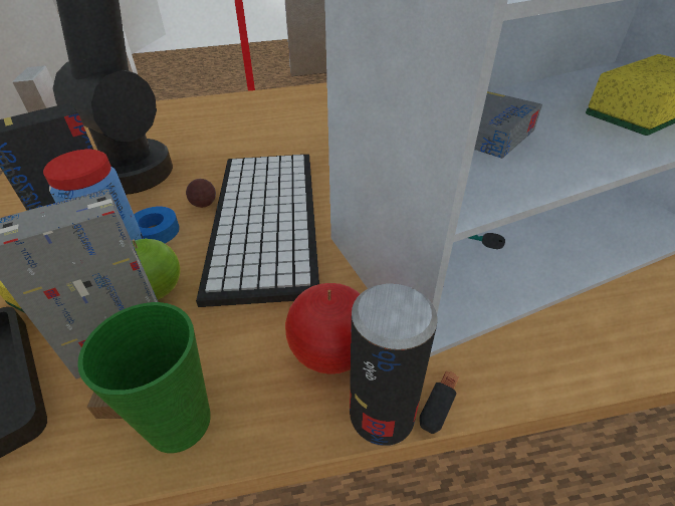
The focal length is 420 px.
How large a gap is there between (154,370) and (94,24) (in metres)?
0.43

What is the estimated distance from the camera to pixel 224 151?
27.64 inches

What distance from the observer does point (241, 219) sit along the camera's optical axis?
0.53 metres

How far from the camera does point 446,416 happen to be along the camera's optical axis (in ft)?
1.12

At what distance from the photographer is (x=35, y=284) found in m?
0.30

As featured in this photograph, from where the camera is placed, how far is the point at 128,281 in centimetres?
34.2

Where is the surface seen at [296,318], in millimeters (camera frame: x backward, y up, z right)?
(-348, -55, -35)

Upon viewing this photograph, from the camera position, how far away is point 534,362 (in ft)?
1.28

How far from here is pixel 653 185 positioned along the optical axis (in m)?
0.56

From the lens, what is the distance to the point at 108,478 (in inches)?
12.28

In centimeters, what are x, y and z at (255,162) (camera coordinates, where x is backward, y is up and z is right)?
(-64.4, 14.1, -12.8)

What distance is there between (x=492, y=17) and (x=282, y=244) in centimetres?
33.5

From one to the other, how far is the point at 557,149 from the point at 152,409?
39.0cm

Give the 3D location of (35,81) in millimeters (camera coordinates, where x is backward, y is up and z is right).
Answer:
(-1589, 672, -1186)

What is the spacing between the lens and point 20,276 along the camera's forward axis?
0.967 ft

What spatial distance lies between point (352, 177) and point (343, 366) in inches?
7.07

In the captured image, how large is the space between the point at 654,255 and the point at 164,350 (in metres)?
0.52
